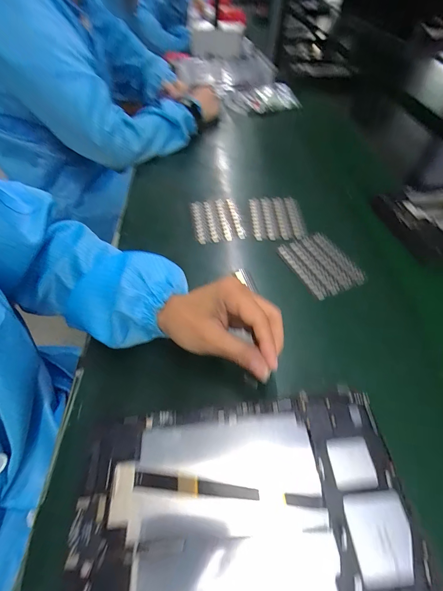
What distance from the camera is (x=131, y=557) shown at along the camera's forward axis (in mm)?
194

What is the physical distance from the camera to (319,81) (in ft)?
2.999

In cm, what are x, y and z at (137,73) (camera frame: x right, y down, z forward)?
(-22.7, -60.4, 78.3)

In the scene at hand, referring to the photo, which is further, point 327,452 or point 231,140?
point 231,140

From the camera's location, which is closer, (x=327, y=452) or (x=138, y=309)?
(x=327, y=452)

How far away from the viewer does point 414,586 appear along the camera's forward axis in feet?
0.597

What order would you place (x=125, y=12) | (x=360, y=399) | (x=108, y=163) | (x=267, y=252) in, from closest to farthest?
(x=360, y=399) < (x=267, y=252) < (x=108, y=163) < (x=125, y=12)

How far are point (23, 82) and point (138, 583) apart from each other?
751 millimetres

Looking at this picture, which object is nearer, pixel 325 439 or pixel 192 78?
pixel 325 439

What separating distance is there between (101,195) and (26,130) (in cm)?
19.8

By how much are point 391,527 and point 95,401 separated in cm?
27.9

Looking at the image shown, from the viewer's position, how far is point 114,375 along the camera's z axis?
1.048 ft

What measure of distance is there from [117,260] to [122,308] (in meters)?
0.068

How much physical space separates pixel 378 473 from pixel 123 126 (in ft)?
2.097

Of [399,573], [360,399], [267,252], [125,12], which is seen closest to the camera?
[399,573]

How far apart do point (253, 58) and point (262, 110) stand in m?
0.357

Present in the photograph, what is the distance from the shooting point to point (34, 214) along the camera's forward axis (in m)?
0.311

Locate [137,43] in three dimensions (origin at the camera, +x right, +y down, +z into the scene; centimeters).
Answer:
(-22.5, -67.2, 76.7)

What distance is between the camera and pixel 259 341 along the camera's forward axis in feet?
0.776

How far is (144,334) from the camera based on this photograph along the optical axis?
29.8 centimetres

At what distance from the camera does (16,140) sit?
654 millimetres

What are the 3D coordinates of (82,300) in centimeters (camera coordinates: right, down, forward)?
(-14.4, 0.5, 30.0)

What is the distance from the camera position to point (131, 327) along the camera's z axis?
28.1 cm
